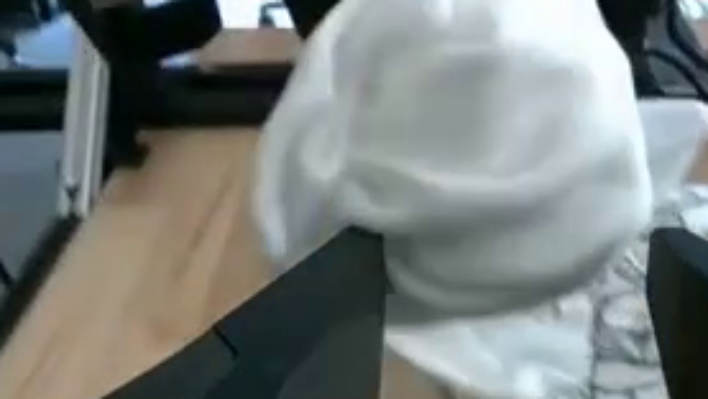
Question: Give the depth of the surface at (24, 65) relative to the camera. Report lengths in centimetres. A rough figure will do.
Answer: That's 72 centimetres.

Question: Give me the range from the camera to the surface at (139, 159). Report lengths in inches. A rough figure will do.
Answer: The surface at (139, 159) sits about 24 inches away.

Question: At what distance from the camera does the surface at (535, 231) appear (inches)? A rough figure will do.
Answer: Somewhere near 4 inches.

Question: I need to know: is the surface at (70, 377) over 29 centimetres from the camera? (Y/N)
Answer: Y

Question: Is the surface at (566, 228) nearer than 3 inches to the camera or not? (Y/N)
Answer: N

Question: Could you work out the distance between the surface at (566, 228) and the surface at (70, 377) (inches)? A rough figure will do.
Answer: roughly 15 inches

